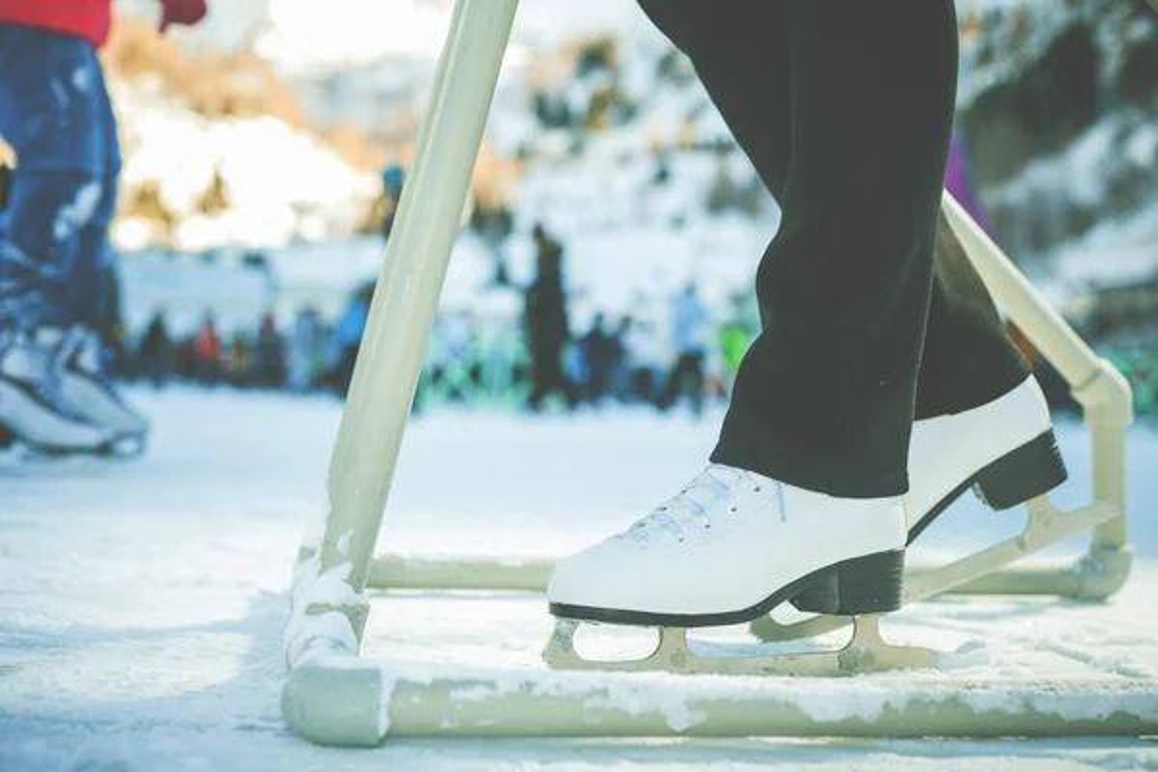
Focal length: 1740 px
<question>Regardless of distance from the camera, is the skate blade seen at (763,664) or the laced skate seen at (718,593) bigger?</question>
<answer>skate blade</answer>
<question>which of the blue pant leg seen at (95,232) and the skate blade seen at (763,664) does the camera see from farther away</question>
<answer>blue pant leg</answer>
<question>How long is it, the black pant cuff seen at (809,471)? Report lengths in centimeters. No need to be exact. Digits only.</question>
<answer>14</answer>
<question>distance from camera to the laced skate seen at (718,593)? Report lengths in centimeters. No need to be exact. Digits only.</question>
<answer>119</answer>
<question>camera to the black pant cuff seen at (809,471) distance pls
Report lengths in centimeters. No need to be exact. Digits only.</question>
<answer>119</answer>
